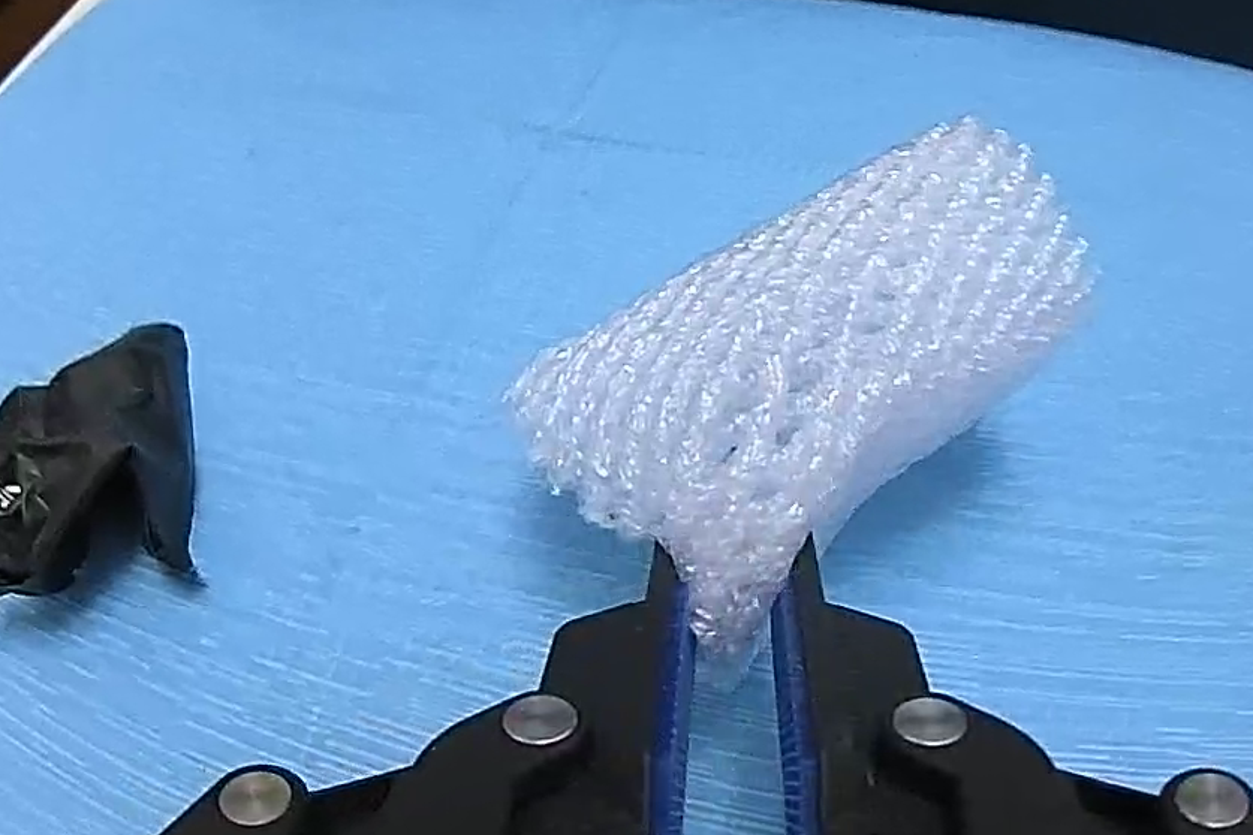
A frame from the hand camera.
* **the white bubble wrap seen at (813, 340) depth estimate:** 11.9 centimeters
* **crumpled black scrap pixel:** (80, 467)
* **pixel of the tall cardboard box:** no tall cardboard box in view
